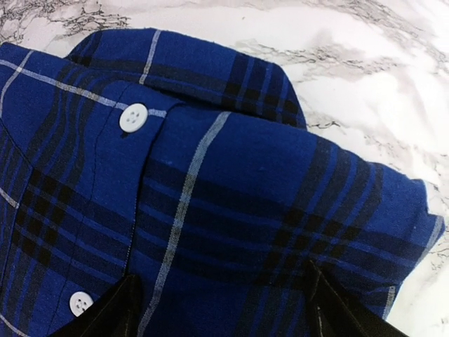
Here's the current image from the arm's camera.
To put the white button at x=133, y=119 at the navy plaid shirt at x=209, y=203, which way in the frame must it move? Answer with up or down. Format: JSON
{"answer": "down"}

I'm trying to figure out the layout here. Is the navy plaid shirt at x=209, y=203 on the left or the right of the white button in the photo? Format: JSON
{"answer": "right"}

